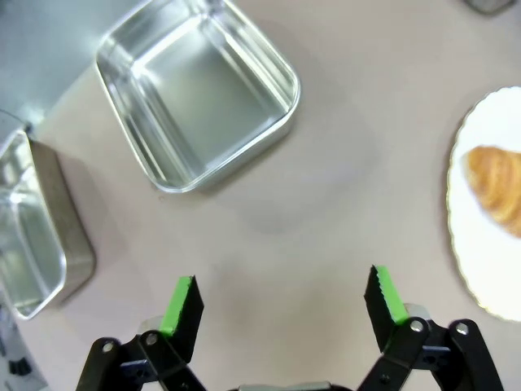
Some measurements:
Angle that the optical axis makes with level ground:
79°
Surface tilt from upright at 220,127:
89°
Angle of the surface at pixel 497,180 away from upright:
65°
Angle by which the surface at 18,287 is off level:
85°
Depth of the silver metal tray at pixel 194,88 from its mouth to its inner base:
2.1 inches
